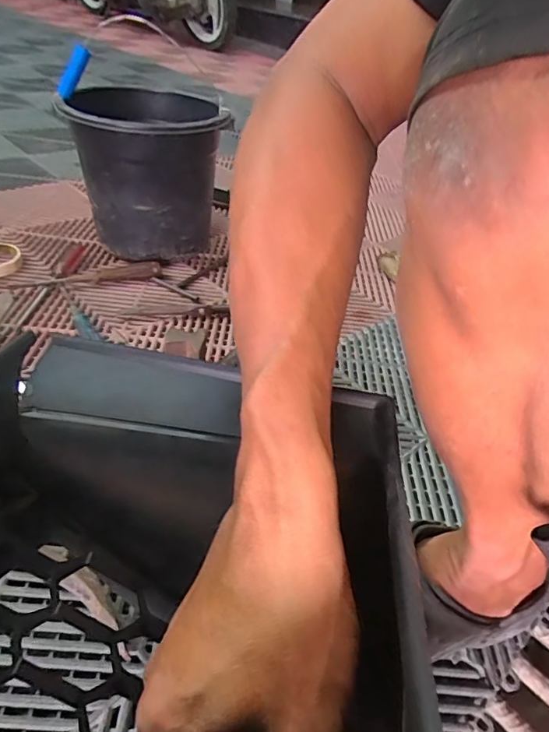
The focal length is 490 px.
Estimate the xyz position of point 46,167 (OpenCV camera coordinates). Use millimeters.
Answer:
(-580, -504, 1268)

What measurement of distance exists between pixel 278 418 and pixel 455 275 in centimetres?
8.5

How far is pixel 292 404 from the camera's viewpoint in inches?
7.76

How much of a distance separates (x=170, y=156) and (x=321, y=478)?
73.3 centimetres

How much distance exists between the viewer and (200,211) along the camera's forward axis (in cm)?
88.6

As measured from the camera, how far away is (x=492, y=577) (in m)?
0.346

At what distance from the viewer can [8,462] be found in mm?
247

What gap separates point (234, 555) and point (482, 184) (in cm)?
14.7

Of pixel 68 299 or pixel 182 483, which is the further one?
pixel 68 299

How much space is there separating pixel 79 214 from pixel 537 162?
1.068 m

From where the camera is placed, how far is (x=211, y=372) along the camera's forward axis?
11.27 inches

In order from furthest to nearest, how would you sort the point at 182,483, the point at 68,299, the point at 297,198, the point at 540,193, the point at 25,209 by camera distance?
the point at 25,209 > the point at 68,299 > the point at 182,483 > the point at 297,198 > the point at 540,193

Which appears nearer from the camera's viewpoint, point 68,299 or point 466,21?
point 466,21

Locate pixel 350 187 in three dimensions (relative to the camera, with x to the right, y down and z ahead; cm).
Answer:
(3.9, -9.1, 24.9)

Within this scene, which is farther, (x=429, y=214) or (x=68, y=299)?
(x=68, y=299)

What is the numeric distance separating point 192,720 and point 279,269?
0.179 m

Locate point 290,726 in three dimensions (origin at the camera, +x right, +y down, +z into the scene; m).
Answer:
(0.005, 0.120, 0.159)

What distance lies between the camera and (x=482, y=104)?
12.9 cm

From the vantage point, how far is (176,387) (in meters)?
0.278

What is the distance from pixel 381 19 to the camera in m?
0.225

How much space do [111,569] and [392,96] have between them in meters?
0.278

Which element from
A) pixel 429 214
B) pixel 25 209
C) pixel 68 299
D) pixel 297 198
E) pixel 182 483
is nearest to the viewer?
pixel 429 214

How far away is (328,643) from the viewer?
16.7 cm
